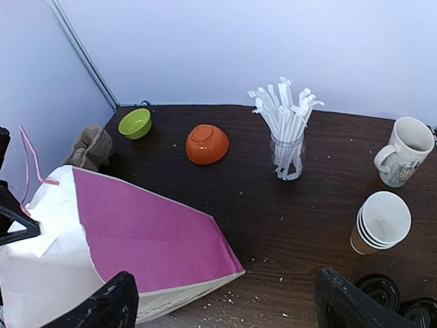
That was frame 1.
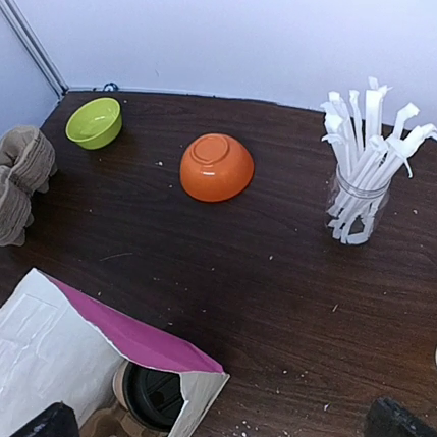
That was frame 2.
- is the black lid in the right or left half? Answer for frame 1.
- Right.
